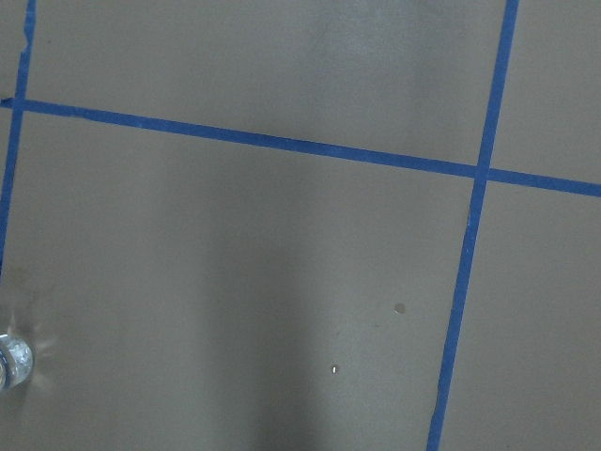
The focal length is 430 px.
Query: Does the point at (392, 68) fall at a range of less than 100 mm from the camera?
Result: no
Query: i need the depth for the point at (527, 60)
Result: 350 mm
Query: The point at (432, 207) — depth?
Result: 359 mm
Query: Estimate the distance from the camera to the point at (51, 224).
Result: 382 mm
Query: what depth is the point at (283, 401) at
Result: 373 mm
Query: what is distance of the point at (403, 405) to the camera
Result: 366 mm
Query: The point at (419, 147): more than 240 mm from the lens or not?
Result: yes
